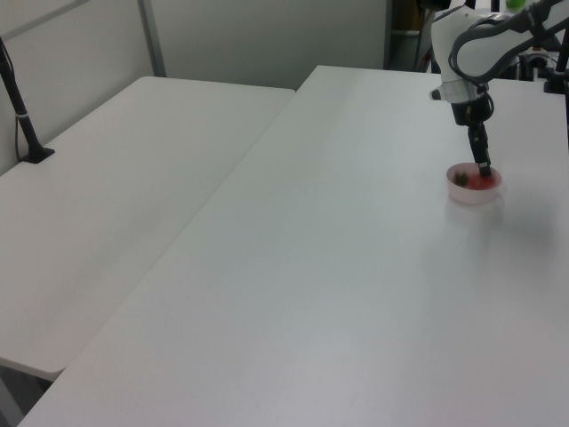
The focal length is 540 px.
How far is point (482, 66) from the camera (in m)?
0.973
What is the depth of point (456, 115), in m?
1.158
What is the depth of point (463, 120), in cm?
114.9
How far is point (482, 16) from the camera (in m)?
1.045
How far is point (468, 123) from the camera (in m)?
1.146
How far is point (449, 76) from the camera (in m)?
1.114
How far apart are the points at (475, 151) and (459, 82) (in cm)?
14.9
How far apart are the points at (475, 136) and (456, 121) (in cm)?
5.6
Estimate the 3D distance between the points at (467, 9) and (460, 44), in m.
0.126
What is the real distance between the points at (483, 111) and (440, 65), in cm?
13.2
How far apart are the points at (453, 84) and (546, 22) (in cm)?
24.0
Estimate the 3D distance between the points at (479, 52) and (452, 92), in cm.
16.6
